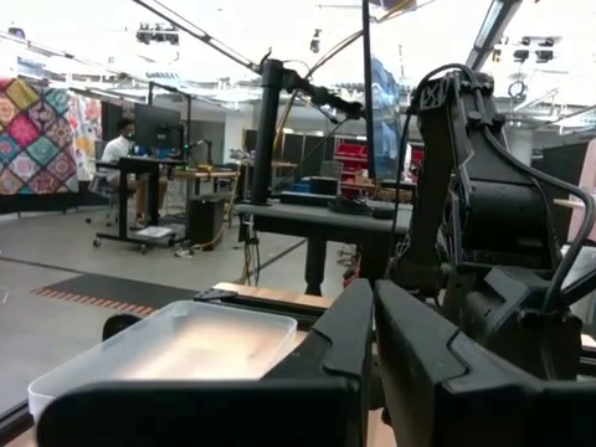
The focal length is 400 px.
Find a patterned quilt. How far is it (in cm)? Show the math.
Position in the image: (20, 109)
Edge pixels: (20, 80), (29, 193)
Size in pixels = sqrt((29 - 20)^2 + (193 - 80)^2) = 113 px
Physical size: about 134.7 cm
Depth = focal length * physical size / size in pixels = 400 * 134.7 / 113 = 476.8 cm
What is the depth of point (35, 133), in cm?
493.9
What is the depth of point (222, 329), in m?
0.594
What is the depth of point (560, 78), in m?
4.403
